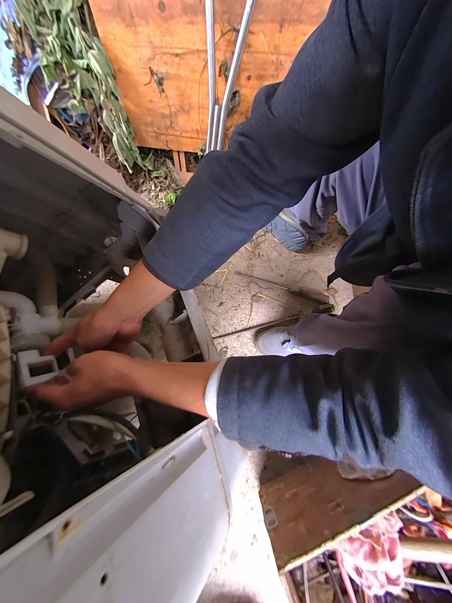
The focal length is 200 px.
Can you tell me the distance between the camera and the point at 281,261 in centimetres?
70.0

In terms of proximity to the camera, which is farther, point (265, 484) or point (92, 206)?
point (265, 484)

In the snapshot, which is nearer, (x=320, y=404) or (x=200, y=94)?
(x=320, y=404)

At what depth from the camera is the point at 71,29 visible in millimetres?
486

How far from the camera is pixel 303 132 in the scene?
0.170 meters

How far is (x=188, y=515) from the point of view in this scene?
0.170 metres

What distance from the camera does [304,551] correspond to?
0.984 feet

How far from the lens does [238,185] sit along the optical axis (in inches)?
8.76

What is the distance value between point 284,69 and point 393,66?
551 mm

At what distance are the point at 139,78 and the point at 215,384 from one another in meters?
0.799

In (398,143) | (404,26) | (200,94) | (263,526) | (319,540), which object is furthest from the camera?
(200,94)

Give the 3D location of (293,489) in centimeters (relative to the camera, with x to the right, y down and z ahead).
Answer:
(14.3, 40.0, 42.1)

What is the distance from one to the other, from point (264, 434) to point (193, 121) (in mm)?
790

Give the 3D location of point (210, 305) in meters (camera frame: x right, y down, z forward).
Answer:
(-0.049, 0.013, 0.651)

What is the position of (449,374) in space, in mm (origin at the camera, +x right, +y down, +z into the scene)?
(150, 49, 133)

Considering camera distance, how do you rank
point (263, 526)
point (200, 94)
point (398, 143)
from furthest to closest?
point (200, 94), point (263, 526), point (398, 143)

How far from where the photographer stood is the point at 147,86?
53.3 cm

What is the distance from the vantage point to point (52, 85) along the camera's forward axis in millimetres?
552

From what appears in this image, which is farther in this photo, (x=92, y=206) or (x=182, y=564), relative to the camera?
(x=92, y=206)

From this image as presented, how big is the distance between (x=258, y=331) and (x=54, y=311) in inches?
19.52

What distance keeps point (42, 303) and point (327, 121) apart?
0.475m

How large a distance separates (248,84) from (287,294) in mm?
577

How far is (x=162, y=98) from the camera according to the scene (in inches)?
22.12
